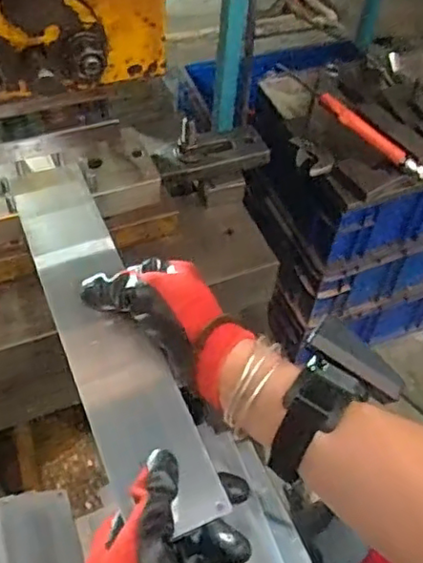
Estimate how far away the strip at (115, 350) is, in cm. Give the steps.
Edges: (38, 189), (186, 534)
Physical size: about 27.0 cm
Size in pixels = sqrt((186 - 38)^2 + (534 - 189)^2) = 375 px
Focal length: about 620 px
Depth = focal length * physical size / size in pixels = 620 * 27.0 / 375 = 44.6 cm
